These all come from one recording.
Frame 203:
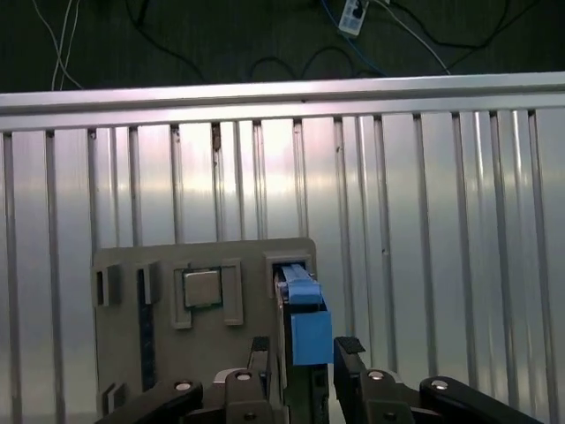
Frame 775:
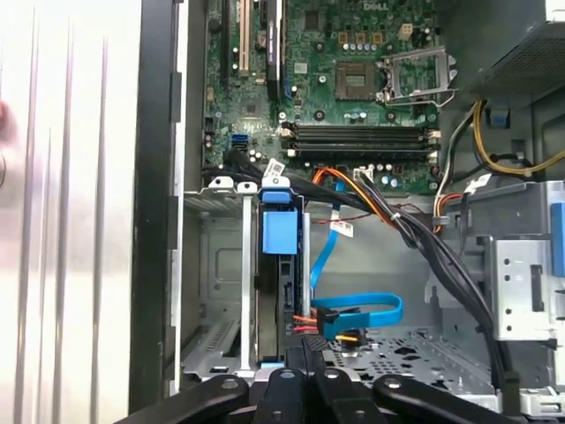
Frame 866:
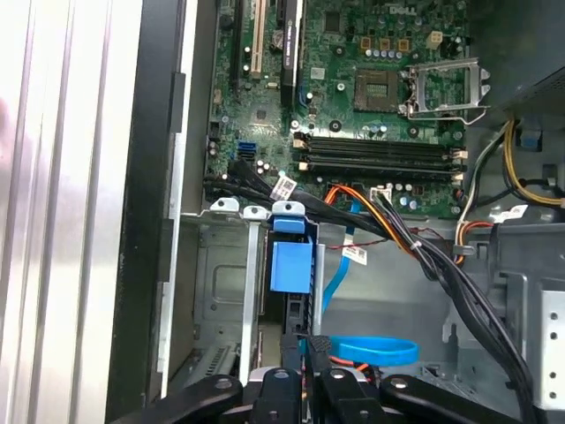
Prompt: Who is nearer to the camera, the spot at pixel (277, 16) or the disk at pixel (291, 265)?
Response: disk at pixel (291, 265)

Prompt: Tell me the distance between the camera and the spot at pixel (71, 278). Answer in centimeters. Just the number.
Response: 34.0

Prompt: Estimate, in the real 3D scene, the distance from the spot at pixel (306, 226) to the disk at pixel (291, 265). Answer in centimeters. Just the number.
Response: 2.3

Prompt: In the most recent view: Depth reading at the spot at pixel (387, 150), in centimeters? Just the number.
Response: 32.6

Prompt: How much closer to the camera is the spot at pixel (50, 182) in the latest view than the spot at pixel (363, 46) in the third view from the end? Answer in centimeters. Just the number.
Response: 83.5

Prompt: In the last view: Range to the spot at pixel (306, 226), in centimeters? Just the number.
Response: 19.3

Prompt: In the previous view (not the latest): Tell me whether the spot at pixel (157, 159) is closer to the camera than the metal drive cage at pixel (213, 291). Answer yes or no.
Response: Yes.

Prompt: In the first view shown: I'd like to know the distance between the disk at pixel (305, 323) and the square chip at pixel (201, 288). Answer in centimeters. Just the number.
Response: 16.3

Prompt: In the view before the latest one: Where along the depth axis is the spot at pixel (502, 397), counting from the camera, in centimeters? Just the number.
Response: 20.3

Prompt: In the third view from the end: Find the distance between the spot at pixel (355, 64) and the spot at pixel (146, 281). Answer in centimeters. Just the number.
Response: 111.2

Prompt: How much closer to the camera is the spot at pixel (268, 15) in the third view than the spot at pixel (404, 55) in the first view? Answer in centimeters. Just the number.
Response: 85.0

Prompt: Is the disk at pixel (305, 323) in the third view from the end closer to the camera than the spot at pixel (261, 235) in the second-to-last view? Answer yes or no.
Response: Yes.

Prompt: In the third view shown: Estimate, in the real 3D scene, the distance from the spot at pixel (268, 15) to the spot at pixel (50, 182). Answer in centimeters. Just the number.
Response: 27.2

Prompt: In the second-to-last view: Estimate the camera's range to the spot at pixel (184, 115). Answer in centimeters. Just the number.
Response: 21.1

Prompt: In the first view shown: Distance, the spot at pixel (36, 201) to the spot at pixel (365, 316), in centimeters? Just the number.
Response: 33.4

